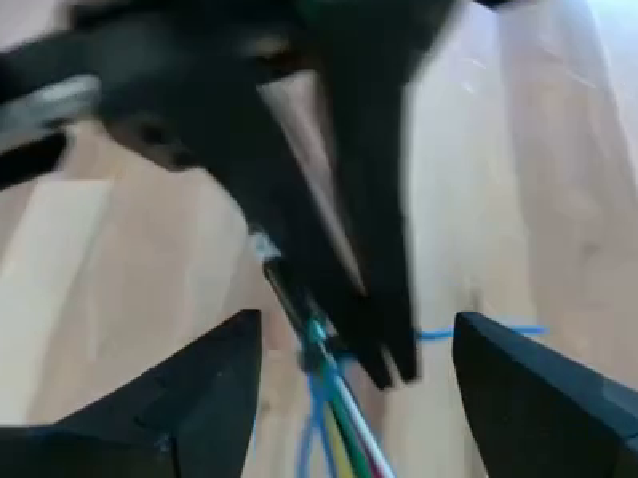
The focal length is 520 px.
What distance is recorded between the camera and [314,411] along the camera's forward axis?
177mm

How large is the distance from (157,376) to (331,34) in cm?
6.5

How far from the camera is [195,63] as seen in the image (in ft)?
0.305

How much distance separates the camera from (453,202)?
0.703ft

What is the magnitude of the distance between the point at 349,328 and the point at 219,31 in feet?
0.213

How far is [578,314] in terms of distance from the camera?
0.601ft

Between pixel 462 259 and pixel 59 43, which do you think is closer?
pixel 59 43

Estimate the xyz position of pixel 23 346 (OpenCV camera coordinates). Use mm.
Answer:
(-119, 43, 204)

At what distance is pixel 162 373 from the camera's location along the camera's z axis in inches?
2.90

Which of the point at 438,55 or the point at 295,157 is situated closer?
the point at 295,157

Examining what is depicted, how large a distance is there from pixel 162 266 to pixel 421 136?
12.7 cm

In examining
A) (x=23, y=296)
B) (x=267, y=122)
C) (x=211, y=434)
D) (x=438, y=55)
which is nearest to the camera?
(x=211, y=434)

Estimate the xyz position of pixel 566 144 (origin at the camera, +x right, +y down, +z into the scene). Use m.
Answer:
(0.106, -0.040, 0.222)

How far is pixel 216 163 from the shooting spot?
99 mm

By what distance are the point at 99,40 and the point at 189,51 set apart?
0.019 metres

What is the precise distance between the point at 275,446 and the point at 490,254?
4.17 inches

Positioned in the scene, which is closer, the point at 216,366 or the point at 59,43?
the point at 216,366

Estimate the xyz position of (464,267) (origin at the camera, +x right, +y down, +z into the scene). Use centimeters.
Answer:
(5.5, 1.1, 19.8)

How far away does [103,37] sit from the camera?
3.85 inches

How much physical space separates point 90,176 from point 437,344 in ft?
0.585

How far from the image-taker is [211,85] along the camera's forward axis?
0.094 m

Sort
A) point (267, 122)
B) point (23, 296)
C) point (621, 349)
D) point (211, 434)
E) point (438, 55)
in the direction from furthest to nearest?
point (438, 55) → point (23, 296) → point (621, 349) → point (267, 122) → point (211, 434)

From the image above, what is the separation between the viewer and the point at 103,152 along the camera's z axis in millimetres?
255
